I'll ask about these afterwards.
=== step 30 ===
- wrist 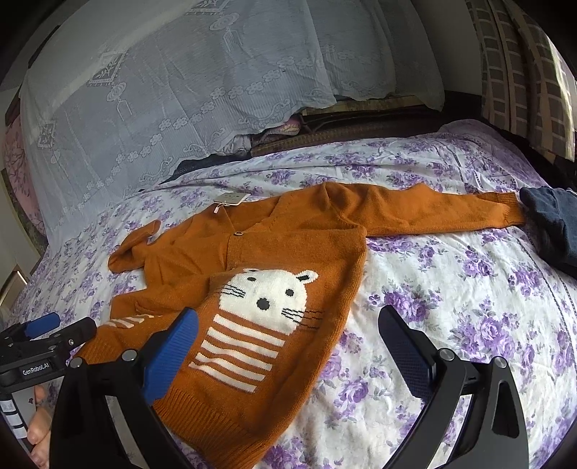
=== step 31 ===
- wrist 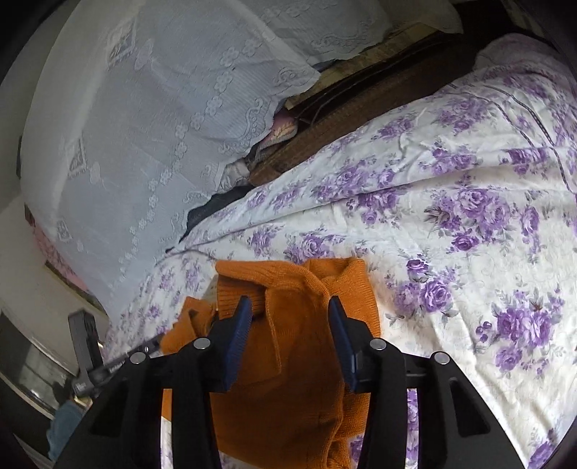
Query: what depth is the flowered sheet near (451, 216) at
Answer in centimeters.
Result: 13.3
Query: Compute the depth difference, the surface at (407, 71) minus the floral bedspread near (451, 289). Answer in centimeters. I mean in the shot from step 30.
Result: 32.8
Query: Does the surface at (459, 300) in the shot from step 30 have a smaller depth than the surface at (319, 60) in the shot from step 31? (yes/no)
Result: Yes
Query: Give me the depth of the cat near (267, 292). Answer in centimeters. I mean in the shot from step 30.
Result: 18.2
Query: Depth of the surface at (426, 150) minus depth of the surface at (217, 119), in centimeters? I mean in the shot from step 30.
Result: -25.8
